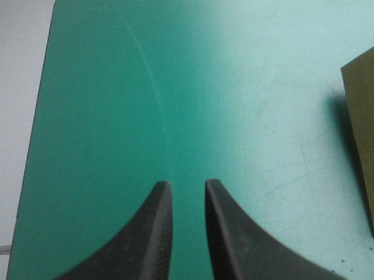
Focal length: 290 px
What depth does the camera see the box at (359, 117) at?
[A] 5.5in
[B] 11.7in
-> [B]
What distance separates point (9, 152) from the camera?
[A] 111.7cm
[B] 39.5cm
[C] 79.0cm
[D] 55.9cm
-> [B]
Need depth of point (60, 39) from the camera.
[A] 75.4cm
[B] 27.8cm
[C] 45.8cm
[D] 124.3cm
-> [C]
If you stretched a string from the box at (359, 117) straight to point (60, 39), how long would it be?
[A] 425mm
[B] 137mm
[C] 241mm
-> [A]
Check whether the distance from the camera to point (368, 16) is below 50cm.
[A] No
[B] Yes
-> [B]
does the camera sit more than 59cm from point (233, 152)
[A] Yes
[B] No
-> [B]
